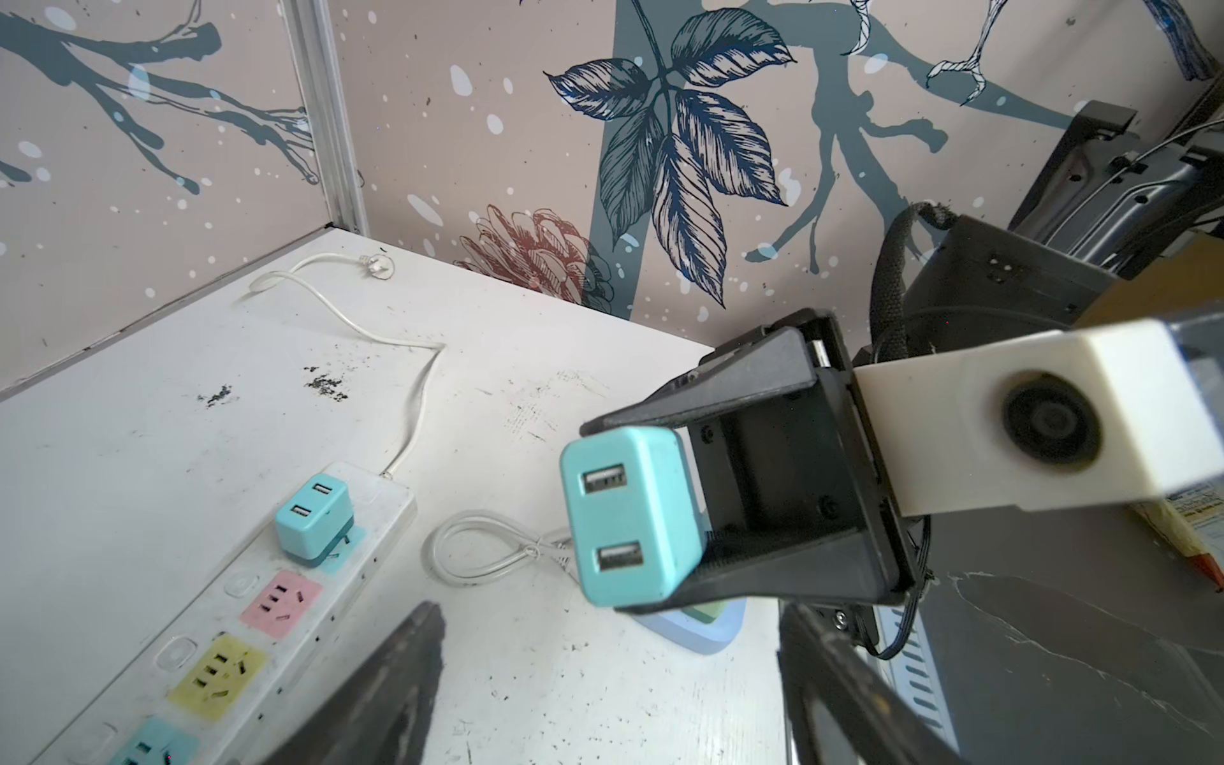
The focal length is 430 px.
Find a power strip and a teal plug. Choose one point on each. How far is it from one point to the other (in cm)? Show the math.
Power strip: pixel (189, 702), depth ≈ 24.1 cm
Teal plug: pixel (631, 503), depth ≈ 10.7 cm
Offset across the image ≈ 28.1 cm
Depth offset = 24.1 − 10.7 = 13.4 cm
Distance = √(offset across the image² + depth offset²) = √(28.1² + 13.4²) = 31.1 cm
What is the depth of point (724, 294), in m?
0.65
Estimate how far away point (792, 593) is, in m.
0.13
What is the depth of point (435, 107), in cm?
59.8
